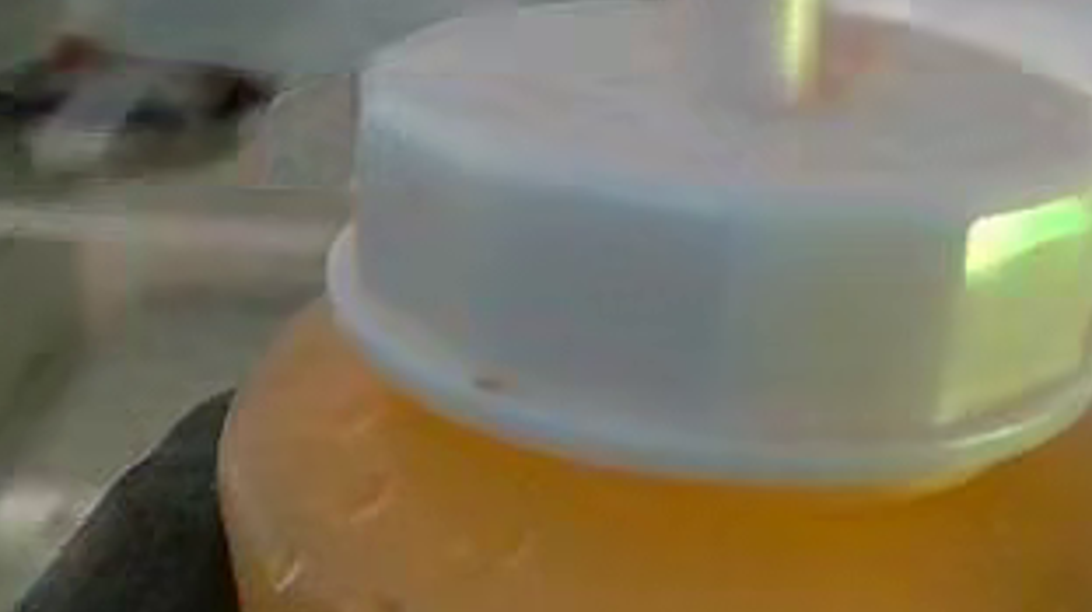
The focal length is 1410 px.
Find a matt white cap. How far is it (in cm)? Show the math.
Location: (617, 264)
Endpoints: (707, 477), (738, 101)
Apparent span = √((738 − 707)² + (477 − 101)²) = 377 px
Real span ≈ 1.6 cm
Distance from the camera = focal length × real span ÷ apparent span = 1410 × 1.6 ÷ 377 = 6.0 cm
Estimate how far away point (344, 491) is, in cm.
6.2
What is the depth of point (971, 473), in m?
0.062
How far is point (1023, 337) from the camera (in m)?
0.061
